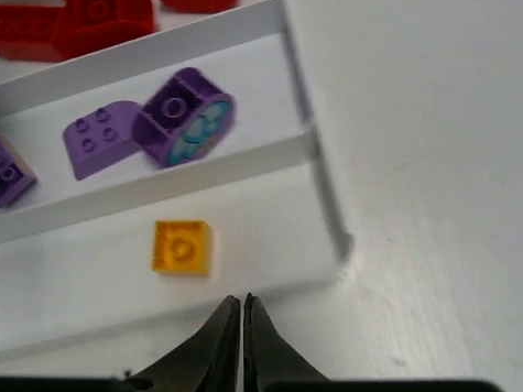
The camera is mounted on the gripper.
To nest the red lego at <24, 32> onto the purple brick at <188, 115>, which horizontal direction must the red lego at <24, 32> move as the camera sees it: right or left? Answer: right
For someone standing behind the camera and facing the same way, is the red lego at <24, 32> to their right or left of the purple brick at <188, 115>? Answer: left
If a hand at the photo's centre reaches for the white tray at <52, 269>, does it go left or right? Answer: left
